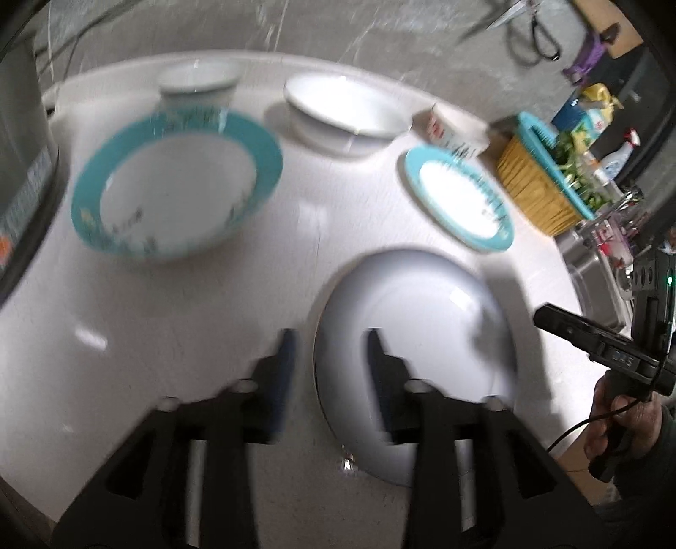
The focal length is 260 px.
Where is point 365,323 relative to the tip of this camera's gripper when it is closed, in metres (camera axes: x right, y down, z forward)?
(0.021, -0.001, 0.031)

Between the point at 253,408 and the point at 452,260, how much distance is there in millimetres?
192

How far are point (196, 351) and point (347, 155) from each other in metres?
0.219

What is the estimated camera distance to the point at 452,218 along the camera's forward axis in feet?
0.787

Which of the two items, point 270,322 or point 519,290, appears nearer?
point 270,322

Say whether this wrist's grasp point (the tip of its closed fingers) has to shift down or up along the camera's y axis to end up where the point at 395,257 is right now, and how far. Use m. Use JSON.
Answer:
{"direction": "up", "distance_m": 0.044}

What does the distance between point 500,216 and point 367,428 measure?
0.967ft

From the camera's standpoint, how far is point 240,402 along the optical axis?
66 mm

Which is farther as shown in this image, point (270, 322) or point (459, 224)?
point (459, 224)

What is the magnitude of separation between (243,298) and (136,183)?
5.45 inches

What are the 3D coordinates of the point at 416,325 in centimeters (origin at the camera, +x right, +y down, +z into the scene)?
(5.9, 3.9, 17.5)

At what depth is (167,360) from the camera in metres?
0.121

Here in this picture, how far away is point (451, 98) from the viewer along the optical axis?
348 millimetres

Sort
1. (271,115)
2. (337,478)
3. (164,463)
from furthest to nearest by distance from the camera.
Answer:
1. (271,115)
2. (337,478)
3. (164,463)

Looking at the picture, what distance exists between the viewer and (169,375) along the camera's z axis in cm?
11.7

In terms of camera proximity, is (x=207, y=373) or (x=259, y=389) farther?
(x=207, y=373)

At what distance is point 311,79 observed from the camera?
0.291 meters

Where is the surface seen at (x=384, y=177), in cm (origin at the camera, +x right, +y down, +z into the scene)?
(5.2, -9.2, 24.2)

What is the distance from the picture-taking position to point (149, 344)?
12.1cm

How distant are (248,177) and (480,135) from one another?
46.8cm

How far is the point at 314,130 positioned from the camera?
0.235 m

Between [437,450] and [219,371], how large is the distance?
0.394 ft

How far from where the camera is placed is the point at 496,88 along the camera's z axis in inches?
12.52

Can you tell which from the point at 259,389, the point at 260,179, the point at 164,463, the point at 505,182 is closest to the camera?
the point at 164,463

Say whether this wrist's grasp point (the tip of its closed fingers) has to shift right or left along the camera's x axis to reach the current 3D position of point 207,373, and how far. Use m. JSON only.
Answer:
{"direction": "left", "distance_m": 0.069}

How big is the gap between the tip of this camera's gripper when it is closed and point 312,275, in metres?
0.053

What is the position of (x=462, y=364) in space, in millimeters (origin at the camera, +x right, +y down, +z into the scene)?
(97, 70, 167)
